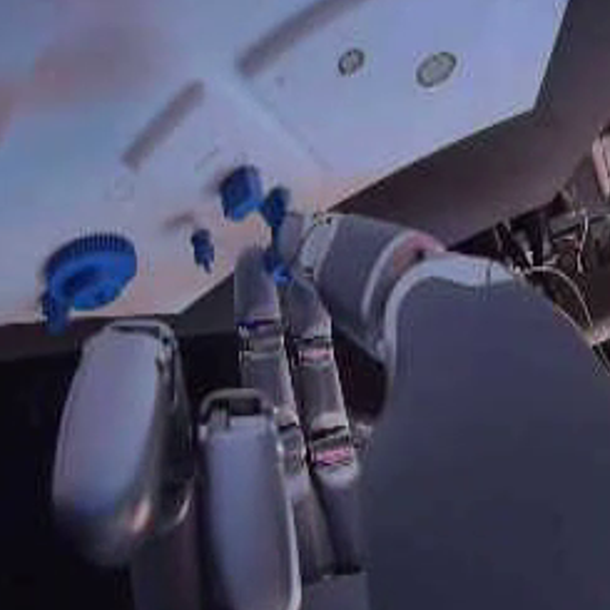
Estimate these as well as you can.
> If you stretched a string from the spot at (170, 314) straight to the spot at (372, 8), how long would it be, in millimeters? Number only.
333
> If you stretched a string from the spot at (282, 90) straight to the spot at (464, 21), how long would it be, in millimeters? Number only.
91
> If you stretched a string from the spot at (377, 168) straight to the spot at (192, 138), how long would it be, in millimeters? Number only.
144
> Camera-wise, the spot at (170, 314) or the spot at (377, 168), which is closer?
spot at (377, 168)
> Which is more close to camera, the spot at (282, 90) or the spot at (372, 8)?
spot at (372, 8)
> Report the depth value at the spot at (192, 138). [millimeters] Number only.
159
> Which is nearer to the camera, would you say: the spot at (464, 21) or the spot at (429, 75)?
spot at (464, 21)
